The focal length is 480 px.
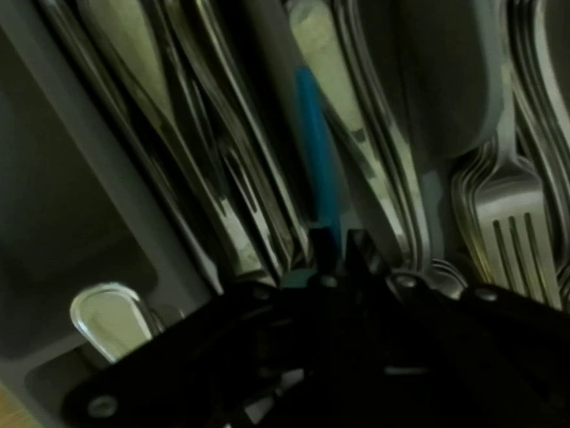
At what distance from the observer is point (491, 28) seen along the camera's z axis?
15.5 cm

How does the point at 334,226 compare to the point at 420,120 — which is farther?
the point at 420,120

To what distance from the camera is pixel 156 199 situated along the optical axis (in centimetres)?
16.8

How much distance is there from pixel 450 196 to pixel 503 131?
4.5cm

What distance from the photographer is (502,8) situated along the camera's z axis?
18.2 centimetres

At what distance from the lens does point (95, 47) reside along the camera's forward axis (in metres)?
0.142

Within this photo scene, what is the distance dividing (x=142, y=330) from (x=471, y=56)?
0.141 m

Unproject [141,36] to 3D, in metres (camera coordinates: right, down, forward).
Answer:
(-0.044, -0.054, 0.144)

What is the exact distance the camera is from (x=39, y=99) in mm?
164

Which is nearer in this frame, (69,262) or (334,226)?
(334,226)

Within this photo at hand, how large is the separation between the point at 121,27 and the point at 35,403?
0.129 m

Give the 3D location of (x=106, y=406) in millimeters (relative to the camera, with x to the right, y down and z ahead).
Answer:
(-31, 33, 82)

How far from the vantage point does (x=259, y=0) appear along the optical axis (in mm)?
134

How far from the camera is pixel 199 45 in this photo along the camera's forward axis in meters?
0.153

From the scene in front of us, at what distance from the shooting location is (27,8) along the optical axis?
0.401ft

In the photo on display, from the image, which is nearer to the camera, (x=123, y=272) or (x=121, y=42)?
(x=121, y=42)

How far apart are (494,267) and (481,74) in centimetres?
9.3

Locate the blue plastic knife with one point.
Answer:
(317, 139)
